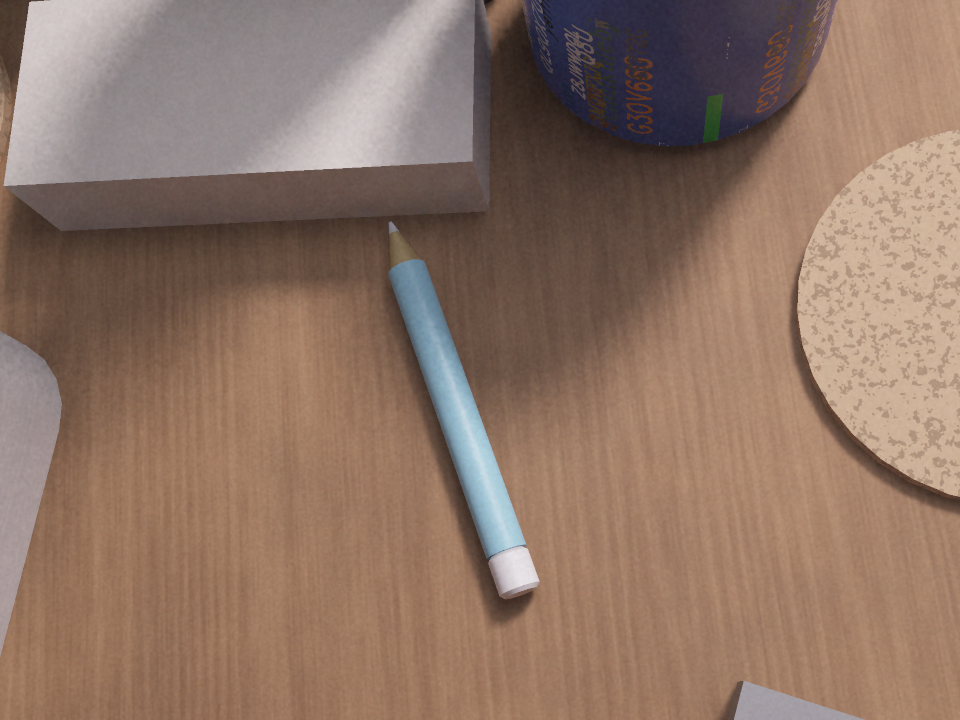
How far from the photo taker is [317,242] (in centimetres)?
30.5

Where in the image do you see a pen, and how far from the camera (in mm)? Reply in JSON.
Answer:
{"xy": [460, 422], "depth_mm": 275}

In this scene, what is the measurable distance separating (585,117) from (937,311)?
0.324 ft

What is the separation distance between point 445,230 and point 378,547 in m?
0.08

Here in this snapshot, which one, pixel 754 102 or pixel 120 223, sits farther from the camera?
pixel 120 223

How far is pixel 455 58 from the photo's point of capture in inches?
11.03

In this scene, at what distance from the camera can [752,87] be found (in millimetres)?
269

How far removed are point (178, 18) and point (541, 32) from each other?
0.10 meters

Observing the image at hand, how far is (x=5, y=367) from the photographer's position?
27.7cm

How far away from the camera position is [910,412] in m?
0.27

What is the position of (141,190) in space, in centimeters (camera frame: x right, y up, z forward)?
(-8.6, 4.3, 29.0)

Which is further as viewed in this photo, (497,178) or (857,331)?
(497,178)

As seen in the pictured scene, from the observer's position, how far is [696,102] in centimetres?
27.0

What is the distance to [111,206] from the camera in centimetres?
30.0

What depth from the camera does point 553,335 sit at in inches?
11.34

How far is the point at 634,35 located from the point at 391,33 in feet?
0.23

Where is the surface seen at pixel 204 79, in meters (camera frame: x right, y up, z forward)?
(-0.070, 0.071, 0.289)

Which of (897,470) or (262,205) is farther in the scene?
(262,205)
